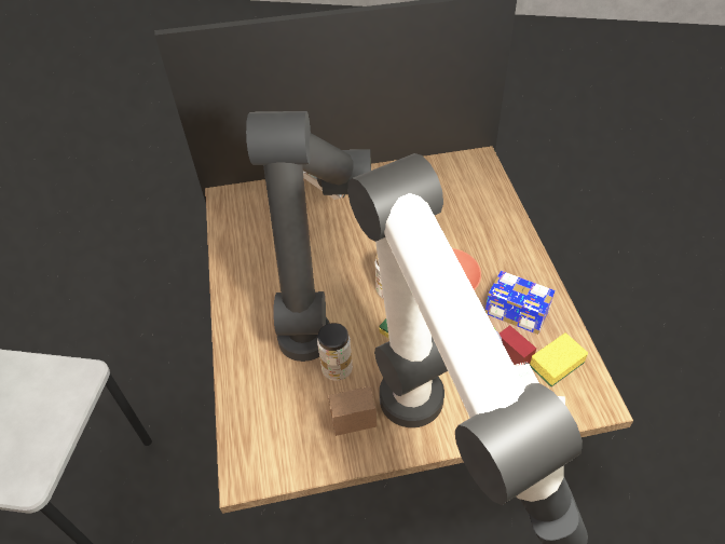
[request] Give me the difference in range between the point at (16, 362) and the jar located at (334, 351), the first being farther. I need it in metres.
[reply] 0.69 m
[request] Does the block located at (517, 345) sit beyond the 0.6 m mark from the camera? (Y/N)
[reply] Y
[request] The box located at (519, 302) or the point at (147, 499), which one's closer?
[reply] the box located at (519, 302)
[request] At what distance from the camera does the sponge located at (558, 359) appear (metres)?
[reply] 1.25 m
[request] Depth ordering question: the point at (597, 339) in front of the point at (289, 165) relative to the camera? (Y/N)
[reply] N
